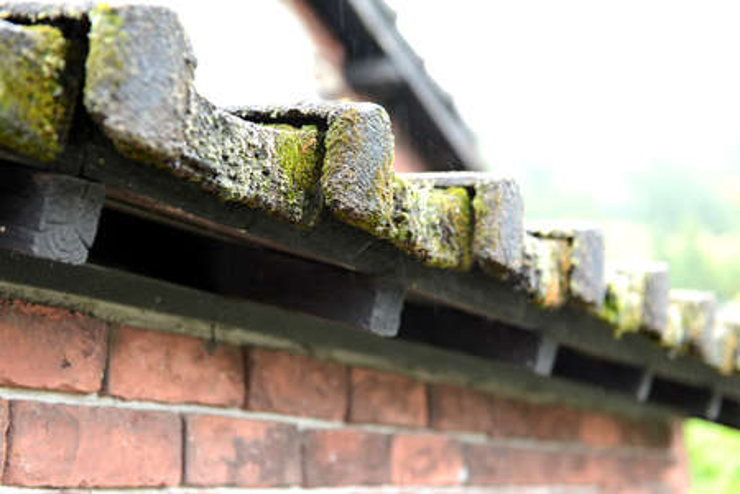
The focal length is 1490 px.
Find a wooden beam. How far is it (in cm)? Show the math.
Location: (309, 287)
Edge pixels: (211, 260), (400, 312)
Span in the image = √((400 - 211)² + (312 - 260)²) = 196 px
Real span ≈ 22.8 cm
Depth = focal length × real span / span in the image = 1490 × 22.8 / 196 = 173.3 cm
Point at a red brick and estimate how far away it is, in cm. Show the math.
Location: (175, 369)
Edge pixels: (111, 359), (244, 381)
Span in the image = √((244 - 111)² + (381 - 359)²) = 135 px
Real span ≈ 16.1 cm
Depth = focal length × real span / span in the image = 1490 × 16.1 / 135 = 177.7 cm
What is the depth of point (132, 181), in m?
1.37
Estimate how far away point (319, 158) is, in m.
1.46
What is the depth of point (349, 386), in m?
2.06
